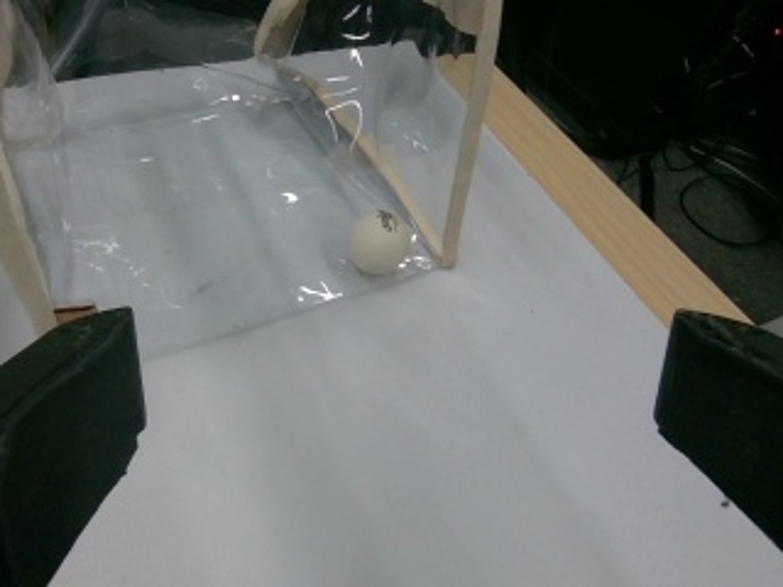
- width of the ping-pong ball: 0.036 m
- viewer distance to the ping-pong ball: 0.323 m
